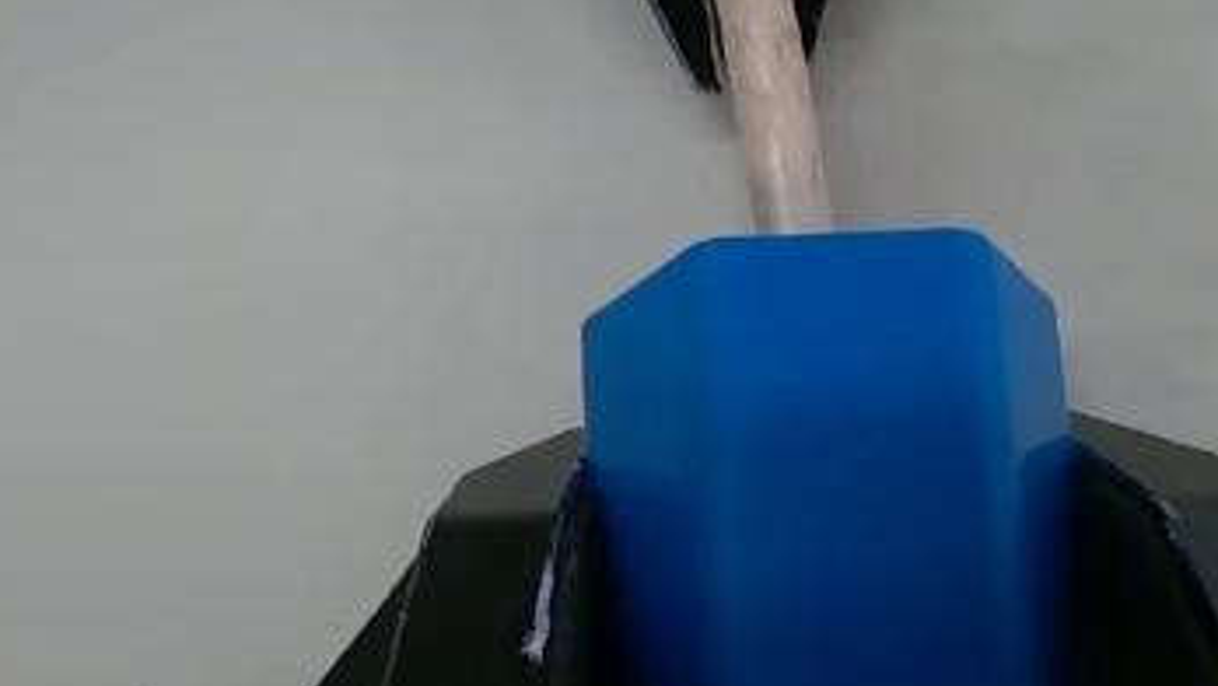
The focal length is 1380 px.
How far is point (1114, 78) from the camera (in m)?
0.11
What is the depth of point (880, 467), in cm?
7.7
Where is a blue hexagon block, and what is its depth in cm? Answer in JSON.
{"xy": [824, 411], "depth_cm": 7.8}
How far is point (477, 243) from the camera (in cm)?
10.6
